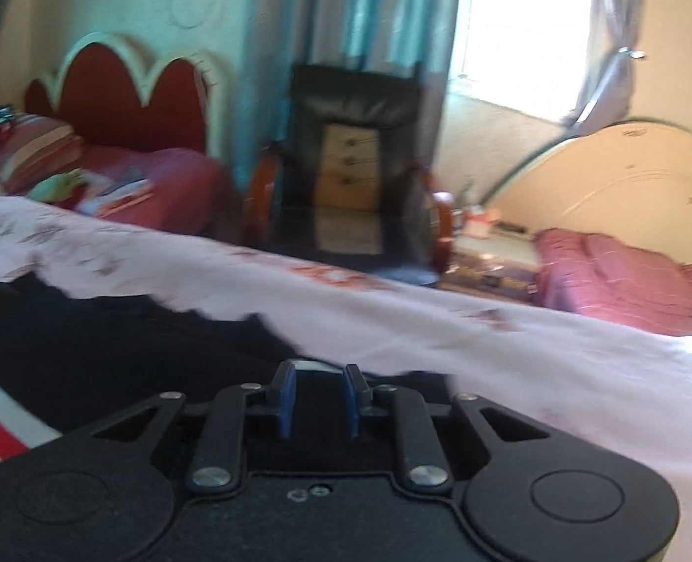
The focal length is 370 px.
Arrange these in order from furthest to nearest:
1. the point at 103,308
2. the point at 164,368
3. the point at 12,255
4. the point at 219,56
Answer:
the point at 219,56
the point at 12,255
the point at 103,308
the point at 164,368

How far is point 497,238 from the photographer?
4.368 feet

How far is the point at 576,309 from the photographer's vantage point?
98.7 centimetres

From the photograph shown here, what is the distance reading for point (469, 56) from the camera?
1151mm

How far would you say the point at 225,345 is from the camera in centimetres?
21.2

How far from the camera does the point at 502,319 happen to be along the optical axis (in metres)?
0.276

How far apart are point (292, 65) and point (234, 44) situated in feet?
1.321

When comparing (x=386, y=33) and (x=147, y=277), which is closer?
(x=147, y=277)

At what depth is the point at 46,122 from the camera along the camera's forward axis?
1.095 m

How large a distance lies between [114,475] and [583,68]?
66.16 inches

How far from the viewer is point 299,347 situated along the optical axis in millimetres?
222

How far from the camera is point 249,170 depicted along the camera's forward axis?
138.2 centimetres

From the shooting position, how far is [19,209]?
31.1 cm

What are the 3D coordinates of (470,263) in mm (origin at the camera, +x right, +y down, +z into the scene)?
(438, -62, 1246)

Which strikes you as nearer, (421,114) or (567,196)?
(421,114)

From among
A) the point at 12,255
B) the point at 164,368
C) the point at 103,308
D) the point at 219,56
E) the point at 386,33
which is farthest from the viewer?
the point at 219,56

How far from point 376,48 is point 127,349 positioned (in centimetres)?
126.1

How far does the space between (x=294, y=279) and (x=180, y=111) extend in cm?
142.6

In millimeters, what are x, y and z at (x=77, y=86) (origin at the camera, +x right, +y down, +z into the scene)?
(-1286, -968, 1251)

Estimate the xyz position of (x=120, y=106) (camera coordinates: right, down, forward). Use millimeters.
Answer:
(-1015, -809, 1312)

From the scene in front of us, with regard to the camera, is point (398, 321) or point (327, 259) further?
point (327, 259)

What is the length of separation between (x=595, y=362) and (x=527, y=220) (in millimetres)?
1305

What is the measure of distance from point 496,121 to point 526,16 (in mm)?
475
